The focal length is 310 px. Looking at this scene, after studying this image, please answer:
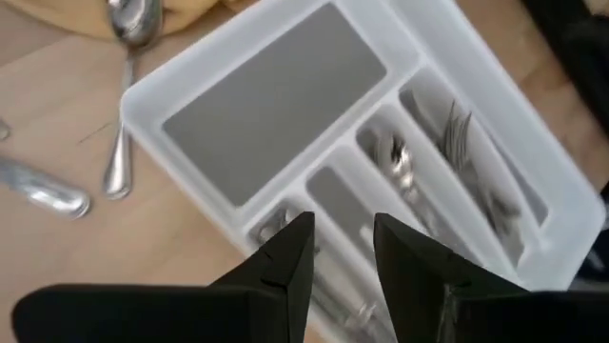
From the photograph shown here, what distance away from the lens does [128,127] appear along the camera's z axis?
0.663ft

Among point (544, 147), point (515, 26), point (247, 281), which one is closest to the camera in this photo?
point (247, 281)

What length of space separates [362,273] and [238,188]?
13.2cm

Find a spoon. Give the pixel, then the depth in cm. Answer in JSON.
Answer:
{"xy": [118, 171], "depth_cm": 24.1}

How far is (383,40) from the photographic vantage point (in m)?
0.307

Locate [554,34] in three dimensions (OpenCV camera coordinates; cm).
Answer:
(31.9, -18.1, 39.3)

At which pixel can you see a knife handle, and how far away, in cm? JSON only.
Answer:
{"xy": [43, 191], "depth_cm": 22.5}

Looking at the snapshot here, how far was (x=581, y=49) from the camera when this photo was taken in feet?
1.304

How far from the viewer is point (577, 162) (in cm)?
40.2

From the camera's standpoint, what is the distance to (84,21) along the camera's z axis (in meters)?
0.238

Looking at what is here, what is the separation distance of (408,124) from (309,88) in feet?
0.322

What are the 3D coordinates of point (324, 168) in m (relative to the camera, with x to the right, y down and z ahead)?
(0.016, -0.006, 0.290)

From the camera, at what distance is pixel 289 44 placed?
0.963 ft

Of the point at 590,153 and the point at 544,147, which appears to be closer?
the point at 544,147

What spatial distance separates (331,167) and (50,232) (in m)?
0.227

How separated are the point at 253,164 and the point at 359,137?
107 mm

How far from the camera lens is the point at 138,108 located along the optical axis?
218 mm

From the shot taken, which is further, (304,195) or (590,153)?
(590,153)

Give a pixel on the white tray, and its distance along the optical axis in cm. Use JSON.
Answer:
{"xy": [182, 70], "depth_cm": 22.8}

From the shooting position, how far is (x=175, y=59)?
0.710ft
